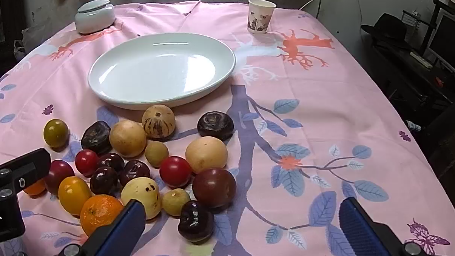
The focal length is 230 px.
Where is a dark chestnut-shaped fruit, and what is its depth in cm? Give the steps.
Pixel: (195, 227)
Opposite edges: (179, 219), (214, 225)
Size in the image = √((214 − 179)² + (225 − 219)²) = 36 px
Actual size ≈ 3.0 cm
Distance from the camera = focal length × actual size / size in the image = 230 × 3.0 / 36 = 19.2 cm
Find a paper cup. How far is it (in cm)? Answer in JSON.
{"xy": [260, 9], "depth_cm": 52.0}
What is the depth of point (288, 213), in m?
0.217
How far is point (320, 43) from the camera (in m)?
0.534
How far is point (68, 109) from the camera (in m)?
0.300
